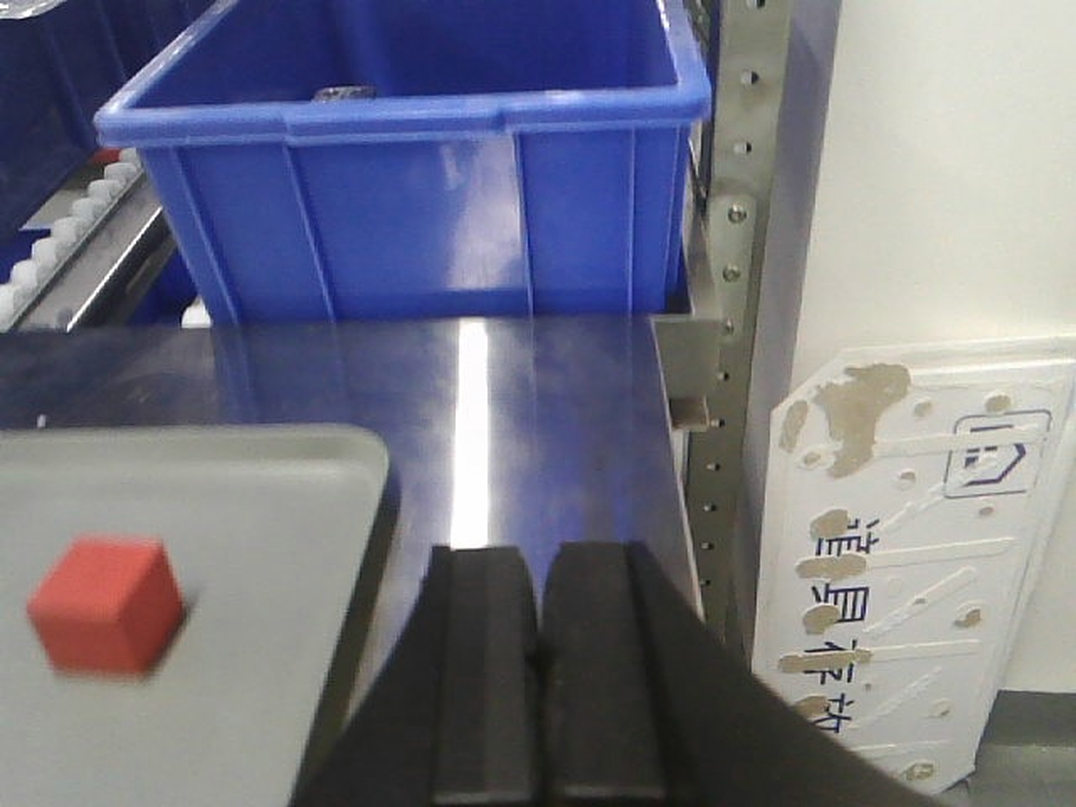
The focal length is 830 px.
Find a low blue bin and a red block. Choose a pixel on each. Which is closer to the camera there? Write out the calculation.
Low blue bin: pixel (506, 180), depth ~ 49.2 cm
Red block: pixel (106, 609), depth ~ 29.0 cm
Depths: 29.0 < 49.2
Closer: red block
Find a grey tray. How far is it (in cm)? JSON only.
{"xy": [263, 513], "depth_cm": 38.6}
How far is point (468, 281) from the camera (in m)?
0.54
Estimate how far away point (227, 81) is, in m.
0.62
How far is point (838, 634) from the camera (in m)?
0.96
